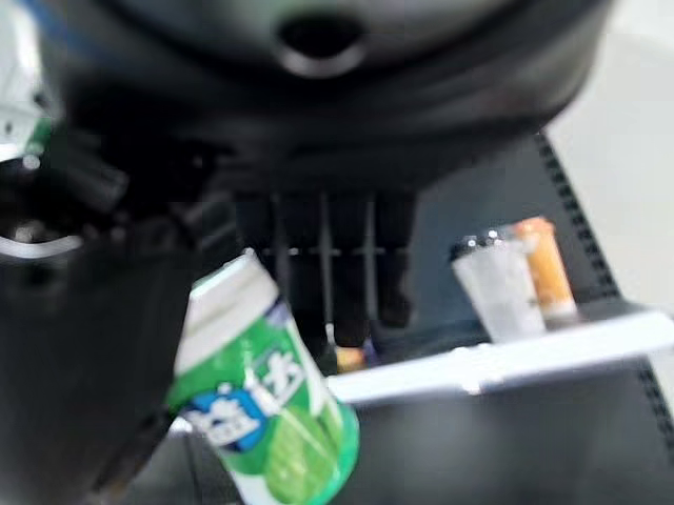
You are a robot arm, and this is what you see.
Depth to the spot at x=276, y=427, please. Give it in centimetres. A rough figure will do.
10
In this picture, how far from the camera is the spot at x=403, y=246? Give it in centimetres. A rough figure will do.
13
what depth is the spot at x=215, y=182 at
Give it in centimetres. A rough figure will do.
7
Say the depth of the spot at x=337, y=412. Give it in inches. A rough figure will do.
4
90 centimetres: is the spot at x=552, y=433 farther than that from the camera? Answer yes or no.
no
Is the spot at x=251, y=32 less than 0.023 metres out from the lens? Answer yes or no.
no
